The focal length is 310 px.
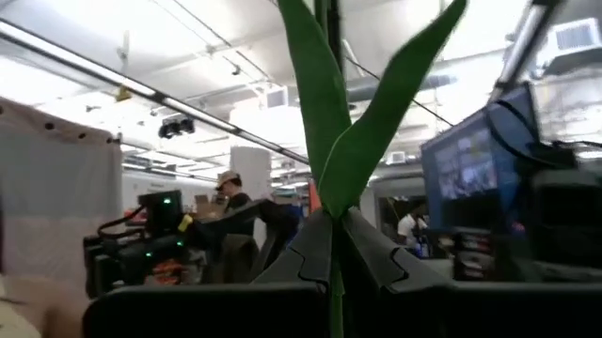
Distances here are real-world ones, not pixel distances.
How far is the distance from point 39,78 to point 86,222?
8.872ft

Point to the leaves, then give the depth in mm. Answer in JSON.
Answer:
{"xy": [367, 141], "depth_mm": 106}

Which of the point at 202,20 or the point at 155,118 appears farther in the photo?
the point at 155,118

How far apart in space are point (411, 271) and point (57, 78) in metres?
4.527

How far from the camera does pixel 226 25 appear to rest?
2932 millimetres

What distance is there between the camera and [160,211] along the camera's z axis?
0.572 meters

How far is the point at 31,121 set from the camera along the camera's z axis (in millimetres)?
1585

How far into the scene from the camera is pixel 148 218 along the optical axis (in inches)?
22.08

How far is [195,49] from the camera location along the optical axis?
317.8 cm

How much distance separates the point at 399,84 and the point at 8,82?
15.425ft

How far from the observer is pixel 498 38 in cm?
311.2

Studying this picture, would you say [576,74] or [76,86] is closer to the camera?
[576,74]

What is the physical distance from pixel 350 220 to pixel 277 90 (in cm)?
424.5

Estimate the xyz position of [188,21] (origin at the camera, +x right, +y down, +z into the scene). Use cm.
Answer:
(-108.8, -139.4, 282.4)

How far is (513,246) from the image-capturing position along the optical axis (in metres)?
0.267

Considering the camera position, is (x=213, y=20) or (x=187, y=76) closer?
(x=213, y=20)

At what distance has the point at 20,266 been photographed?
55.57 inches

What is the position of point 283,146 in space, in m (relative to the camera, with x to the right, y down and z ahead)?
(-0.325, -0.352, 4.656)
